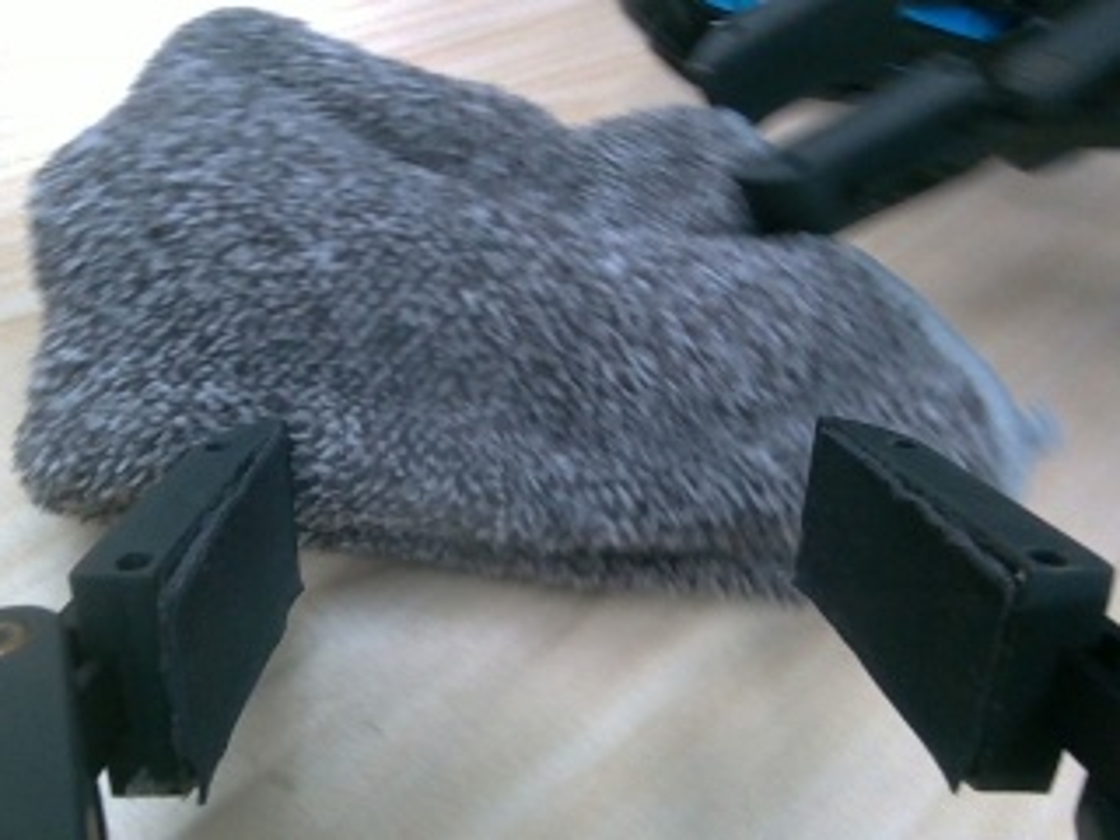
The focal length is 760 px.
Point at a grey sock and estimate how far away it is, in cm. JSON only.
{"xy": [488, 330], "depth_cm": 10.0}
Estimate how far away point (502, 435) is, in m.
0.101
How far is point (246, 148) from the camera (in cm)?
10.3
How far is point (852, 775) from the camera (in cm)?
12.4
